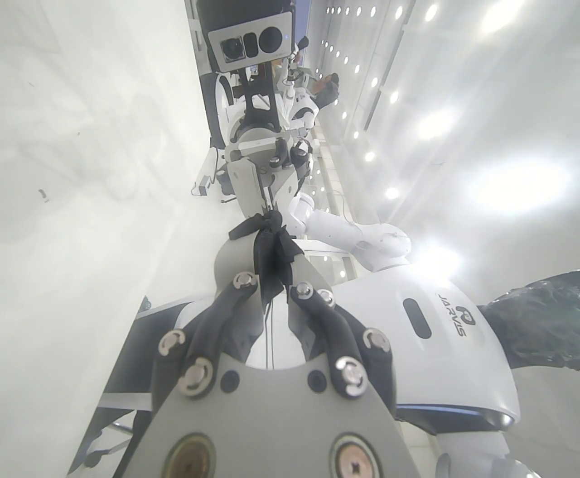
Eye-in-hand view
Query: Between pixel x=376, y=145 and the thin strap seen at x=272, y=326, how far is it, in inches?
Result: Estimated: 238.7 in.
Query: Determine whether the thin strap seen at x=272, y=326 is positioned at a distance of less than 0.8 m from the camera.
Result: yes
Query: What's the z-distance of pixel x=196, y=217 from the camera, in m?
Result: Looks like 2.328 m.
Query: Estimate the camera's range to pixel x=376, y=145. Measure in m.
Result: About 5.263 m from the camera.
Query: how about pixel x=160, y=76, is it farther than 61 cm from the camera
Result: no
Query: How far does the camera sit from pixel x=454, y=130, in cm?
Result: I'd say 359.5 cm.
